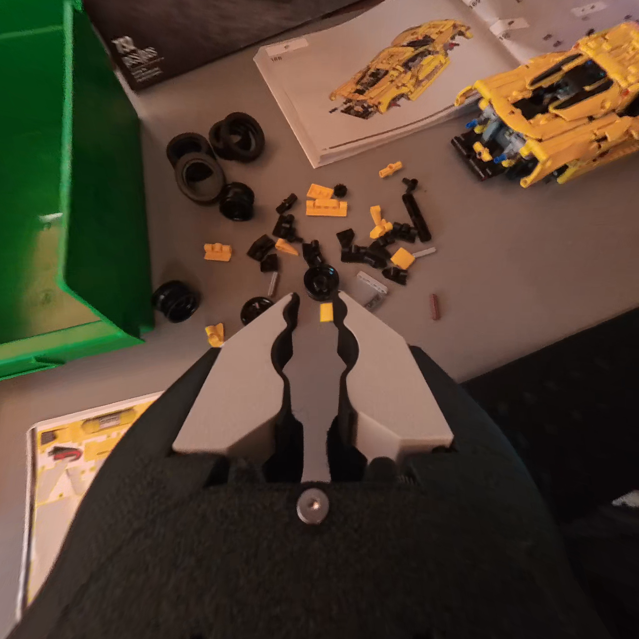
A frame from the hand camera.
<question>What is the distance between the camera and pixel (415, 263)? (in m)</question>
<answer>0.252 m</answer>
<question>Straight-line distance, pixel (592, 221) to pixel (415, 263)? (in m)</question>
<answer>0.182 m</answer>
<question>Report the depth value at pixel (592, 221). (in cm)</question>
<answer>26.2 cm</answer>
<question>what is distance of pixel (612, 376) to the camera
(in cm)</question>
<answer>20.0 cm</answer>
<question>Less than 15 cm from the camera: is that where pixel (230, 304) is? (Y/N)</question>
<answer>N</answer>
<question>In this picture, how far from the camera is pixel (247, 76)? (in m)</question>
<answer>0.326 m</answer>
